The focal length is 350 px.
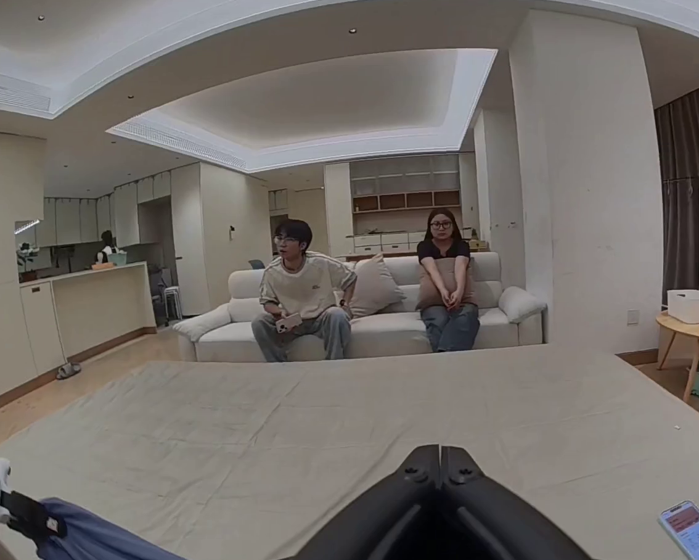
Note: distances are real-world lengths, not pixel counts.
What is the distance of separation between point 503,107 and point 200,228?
14.767 feet

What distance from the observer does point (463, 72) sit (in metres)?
3.085

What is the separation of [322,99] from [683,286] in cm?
466.6

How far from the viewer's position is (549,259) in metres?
1.790

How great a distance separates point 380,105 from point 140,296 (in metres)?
4.082

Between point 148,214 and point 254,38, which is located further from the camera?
point 148,214

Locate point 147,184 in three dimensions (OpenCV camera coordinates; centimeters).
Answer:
(-352.4, -162.3, 536.3)

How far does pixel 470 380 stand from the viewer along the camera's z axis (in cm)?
95.2

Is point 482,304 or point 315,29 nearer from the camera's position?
point 315,29

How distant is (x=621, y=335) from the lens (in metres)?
1.699

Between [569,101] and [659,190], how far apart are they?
806mm

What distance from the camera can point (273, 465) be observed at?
661 millimetres

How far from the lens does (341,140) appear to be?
569.6cm

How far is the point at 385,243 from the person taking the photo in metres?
6.039

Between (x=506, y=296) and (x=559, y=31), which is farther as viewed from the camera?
(x=506, y=296)

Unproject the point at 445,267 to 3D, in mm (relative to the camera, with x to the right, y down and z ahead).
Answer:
(647, -89, 2305)

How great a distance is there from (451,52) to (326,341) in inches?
110.70

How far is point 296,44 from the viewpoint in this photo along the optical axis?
2.177 m

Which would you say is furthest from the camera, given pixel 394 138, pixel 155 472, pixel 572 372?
pixel 394 138

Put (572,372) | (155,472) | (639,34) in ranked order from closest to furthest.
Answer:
(155,472) < (572,372) < (639,34)

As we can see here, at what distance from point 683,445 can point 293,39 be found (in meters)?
2.847

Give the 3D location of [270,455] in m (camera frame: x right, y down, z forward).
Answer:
(-0.188, 0.373, 0.702)

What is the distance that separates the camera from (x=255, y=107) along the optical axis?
401.1 centimetres
